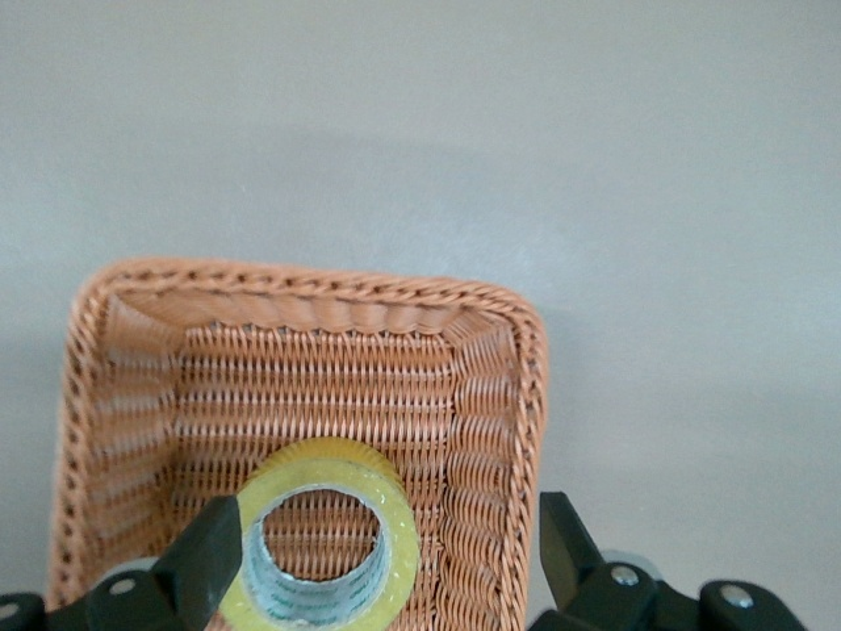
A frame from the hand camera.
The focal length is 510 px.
offset from gripper axis to the tape at column 323, row 552: Left: 0.051 meters, then down: 0.109 meters
remaining stroke from the gripper tips to the basket at column 493, row 395: 0.138 meters
the tape at column 323, row 552 ahead of fingertips along the tool axis: 0.149 meters
sideways move to the basket at column 493, row 395: Right: 0.053 meters
